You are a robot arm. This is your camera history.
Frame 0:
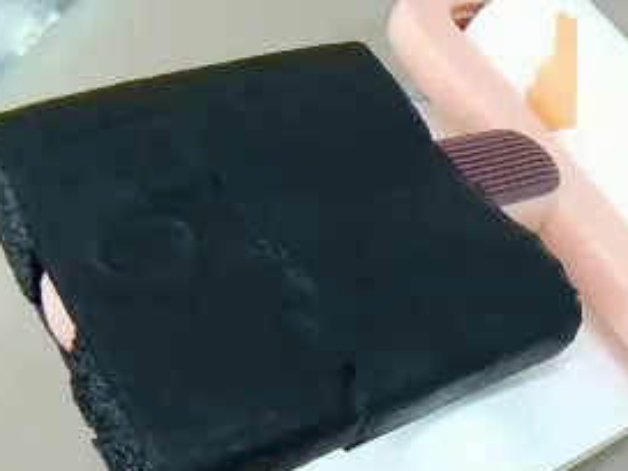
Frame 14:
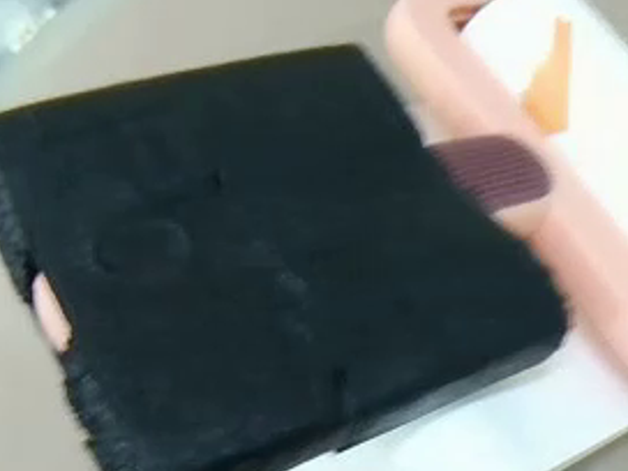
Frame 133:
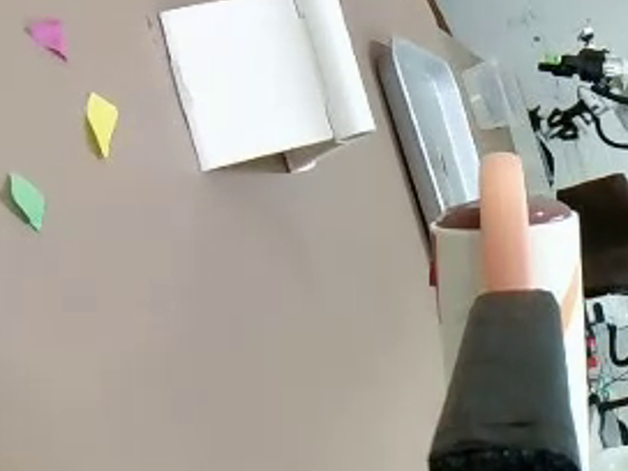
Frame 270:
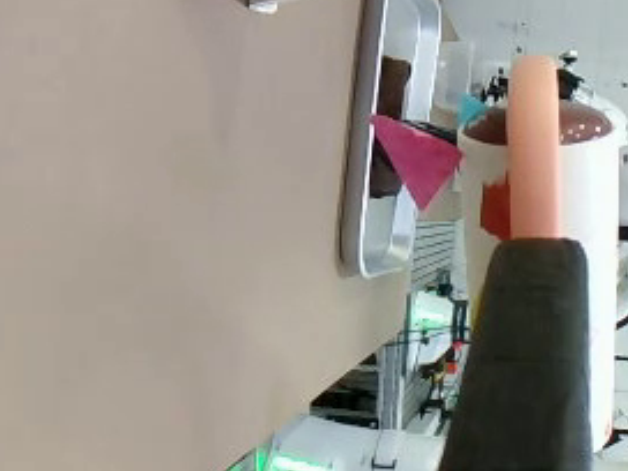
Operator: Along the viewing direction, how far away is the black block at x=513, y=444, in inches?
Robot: 3.6in.
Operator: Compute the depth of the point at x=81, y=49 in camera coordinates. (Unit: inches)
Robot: 14.9in.
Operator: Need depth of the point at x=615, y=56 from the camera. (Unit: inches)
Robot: 153.4in.
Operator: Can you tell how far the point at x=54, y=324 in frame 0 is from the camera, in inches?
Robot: 5.2in.
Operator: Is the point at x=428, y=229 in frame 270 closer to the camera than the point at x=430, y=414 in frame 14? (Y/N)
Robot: N.
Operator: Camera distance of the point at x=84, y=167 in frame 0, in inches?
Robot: 5.7in.
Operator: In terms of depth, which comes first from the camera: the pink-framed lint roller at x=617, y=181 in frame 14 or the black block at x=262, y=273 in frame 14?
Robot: The black block.
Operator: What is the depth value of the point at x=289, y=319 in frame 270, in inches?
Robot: 28.5in.
